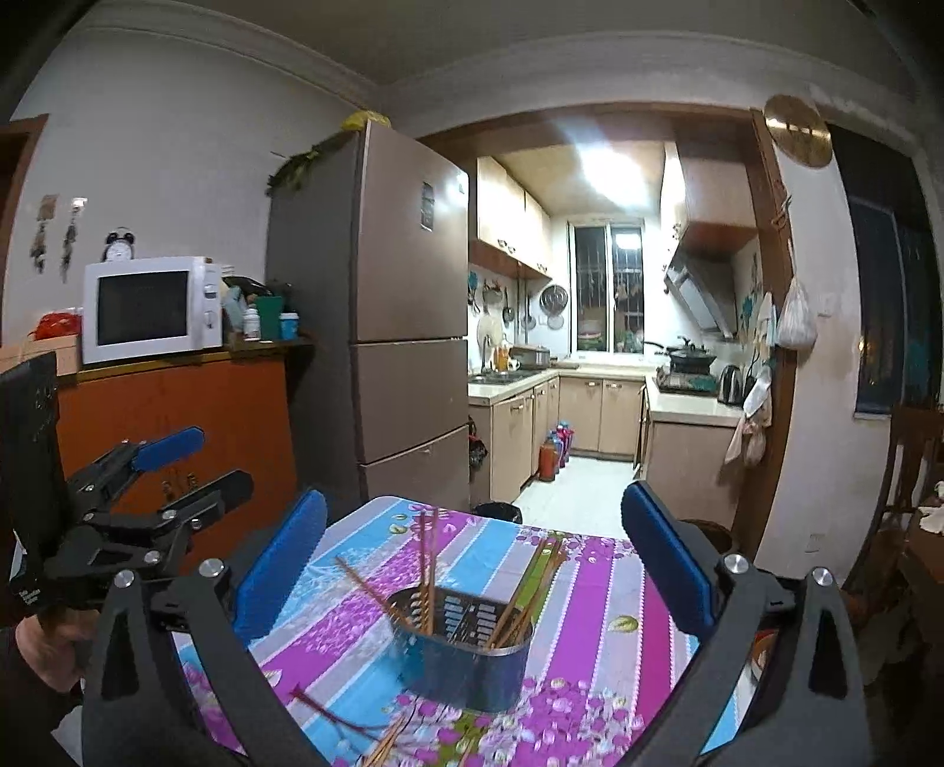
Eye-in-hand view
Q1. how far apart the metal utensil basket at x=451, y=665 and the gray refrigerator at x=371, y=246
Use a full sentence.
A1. A string stretched from the metal utensil basket at x=451, y=665 to the gray refrigerator at x=371, y=246 would measure 96.1 cm.

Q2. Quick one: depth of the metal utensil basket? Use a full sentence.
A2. Relative to the camera, the metal utensil basket sits at a depth of 27.4 cm.

